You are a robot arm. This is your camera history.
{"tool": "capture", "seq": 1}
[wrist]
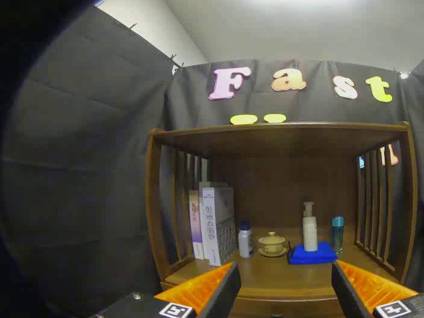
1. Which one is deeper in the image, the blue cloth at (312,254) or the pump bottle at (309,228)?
The pump bottle
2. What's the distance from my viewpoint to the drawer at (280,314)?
Approximately 26.3 cm
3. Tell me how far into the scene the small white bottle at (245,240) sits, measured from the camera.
Approximately 51.6 cm
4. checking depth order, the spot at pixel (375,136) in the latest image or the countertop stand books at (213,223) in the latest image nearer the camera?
The spot at pixel (375,136) in the latest image
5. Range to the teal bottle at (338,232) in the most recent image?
Approximately 44.2 cm
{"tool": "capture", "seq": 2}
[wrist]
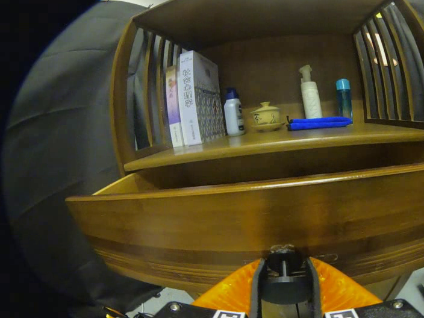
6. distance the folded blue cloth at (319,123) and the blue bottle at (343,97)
Approximately 13.0 cm
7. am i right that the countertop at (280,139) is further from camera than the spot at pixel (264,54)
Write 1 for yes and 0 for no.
0
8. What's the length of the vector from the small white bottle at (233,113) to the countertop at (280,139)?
Approximately 22.2 cm
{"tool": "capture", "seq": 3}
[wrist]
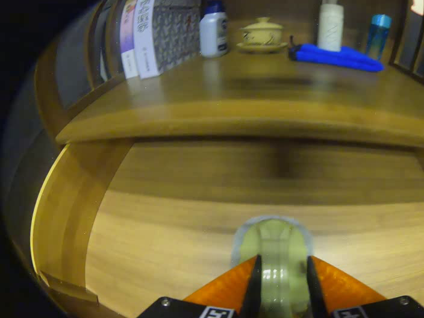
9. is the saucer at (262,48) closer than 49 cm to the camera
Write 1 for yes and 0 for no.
1
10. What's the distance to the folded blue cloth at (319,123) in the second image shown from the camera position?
Approximately 35.8 cm
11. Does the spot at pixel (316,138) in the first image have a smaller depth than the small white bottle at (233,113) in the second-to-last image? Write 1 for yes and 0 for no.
1
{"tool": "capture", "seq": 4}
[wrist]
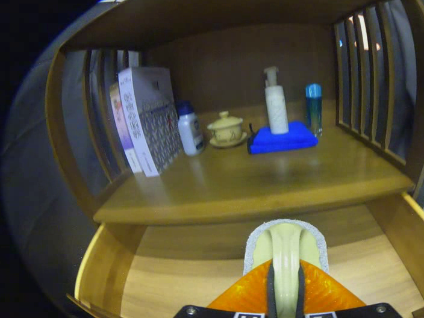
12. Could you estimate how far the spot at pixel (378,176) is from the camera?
Approximately 20.0 cm
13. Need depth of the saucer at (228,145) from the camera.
Approximately 42.6 cm
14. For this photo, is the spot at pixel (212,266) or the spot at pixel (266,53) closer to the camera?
The spot at pixel (212,266)
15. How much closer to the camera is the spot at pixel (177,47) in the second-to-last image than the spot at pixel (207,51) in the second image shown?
30.6 cm
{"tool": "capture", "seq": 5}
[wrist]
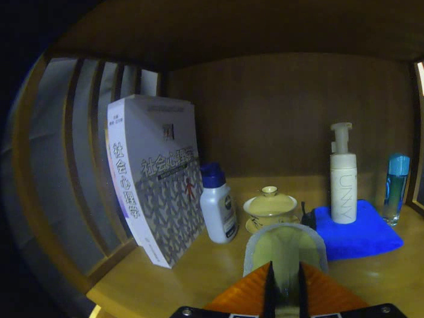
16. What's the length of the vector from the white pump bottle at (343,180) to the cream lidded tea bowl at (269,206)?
Approximately 11.7 cm
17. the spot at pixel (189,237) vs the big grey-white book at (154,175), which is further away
The spot at pixel (189,237)
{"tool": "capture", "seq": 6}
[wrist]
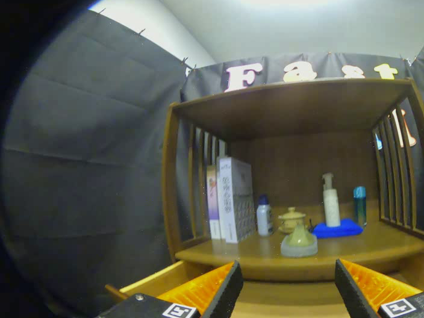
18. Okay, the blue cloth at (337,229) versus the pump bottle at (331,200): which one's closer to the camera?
The blue cloth
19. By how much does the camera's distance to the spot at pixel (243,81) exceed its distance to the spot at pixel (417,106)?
Approximately 110.9 cm
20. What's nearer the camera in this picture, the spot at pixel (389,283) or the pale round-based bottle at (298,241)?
The spot at pixel (389,283)
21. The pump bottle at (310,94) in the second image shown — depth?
Approximately 42.1 cm
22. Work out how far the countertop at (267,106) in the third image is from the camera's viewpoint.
Approximately 12.8 cm
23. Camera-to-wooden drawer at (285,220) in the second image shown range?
Approximately 12.3 cm
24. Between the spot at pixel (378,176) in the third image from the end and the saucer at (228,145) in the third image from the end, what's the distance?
Approximately 30.2 cm
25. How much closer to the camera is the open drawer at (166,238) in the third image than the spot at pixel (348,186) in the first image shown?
35.1 cm
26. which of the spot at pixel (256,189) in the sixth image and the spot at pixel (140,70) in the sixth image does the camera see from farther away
The spot at pixel (140,70) in the sixth image
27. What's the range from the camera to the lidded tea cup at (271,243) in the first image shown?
Approximately 48.8 cm
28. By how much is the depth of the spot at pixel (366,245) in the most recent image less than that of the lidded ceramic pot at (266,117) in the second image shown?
18.1 cm
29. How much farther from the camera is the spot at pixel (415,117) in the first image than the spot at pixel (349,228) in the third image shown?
62.8 cm
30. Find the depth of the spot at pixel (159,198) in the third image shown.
Approximately 22.2 cm
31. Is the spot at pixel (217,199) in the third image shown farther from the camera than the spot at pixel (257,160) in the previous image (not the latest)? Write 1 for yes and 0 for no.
0
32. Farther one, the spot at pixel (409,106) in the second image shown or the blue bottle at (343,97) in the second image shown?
The blue bottle at (343,97) in the second image shown
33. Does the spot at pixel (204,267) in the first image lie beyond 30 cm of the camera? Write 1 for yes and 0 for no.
1
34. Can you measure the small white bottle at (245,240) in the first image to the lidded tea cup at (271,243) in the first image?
Approximately 7.7 cm
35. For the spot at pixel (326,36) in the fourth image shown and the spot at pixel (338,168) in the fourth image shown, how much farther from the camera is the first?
Approximately 10.5 cm
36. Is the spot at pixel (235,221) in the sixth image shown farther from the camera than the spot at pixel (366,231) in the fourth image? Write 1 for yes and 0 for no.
1
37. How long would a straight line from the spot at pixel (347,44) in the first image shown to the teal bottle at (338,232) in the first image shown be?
Approximately 267.4 cm
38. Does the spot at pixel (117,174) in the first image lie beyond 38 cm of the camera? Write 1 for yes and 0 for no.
1
